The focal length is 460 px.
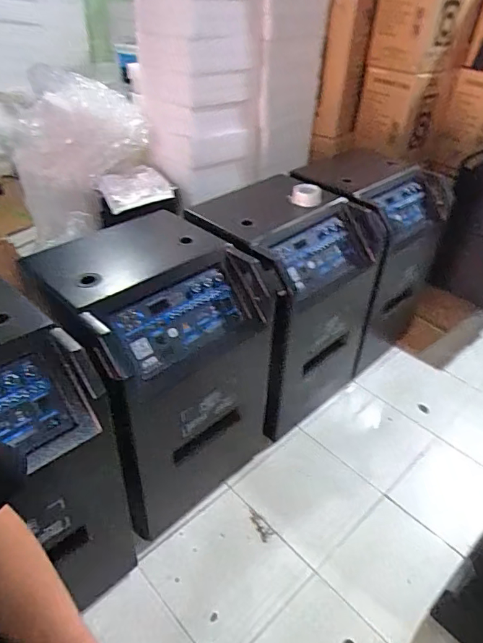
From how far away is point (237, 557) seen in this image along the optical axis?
4.856 feet

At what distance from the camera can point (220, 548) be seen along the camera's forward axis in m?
1.501

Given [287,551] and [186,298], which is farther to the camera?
[287,551]

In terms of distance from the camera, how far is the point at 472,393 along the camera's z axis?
2.158 m

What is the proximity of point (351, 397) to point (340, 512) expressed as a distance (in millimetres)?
649

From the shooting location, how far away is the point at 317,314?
62.78 inches

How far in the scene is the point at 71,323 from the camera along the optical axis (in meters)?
1.051

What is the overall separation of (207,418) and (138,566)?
0.524m

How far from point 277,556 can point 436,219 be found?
1.489 m

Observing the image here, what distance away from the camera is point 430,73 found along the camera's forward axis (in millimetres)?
2389

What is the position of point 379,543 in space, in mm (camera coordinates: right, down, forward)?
(455, 736, 1518)

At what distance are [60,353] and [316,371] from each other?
105.3cm

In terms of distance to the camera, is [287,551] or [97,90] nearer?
[287,551]

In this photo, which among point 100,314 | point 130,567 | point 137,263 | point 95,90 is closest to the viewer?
point 100,314

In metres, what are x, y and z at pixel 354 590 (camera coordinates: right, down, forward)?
(0.345, 0.824, 1.403)

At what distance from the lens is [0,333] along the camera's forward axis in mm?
1005

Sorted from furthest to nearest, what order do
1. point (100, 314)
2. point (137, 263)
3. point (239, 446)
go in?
point (239, 446)
point (137, 263)
point (100, 314)

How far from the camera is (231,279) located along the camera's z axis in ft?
4.370

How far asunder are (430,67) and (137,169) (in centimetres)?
163.3

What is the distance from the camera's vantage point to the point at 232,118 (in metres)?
2.180

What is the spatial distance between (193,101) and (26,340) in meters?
1.472

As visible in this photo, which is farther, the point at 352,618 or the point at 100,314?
the point at 352,618

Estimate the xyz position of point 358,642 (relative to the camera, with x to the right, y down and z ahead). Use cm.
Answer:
(33.0, 90.5, 129.2)
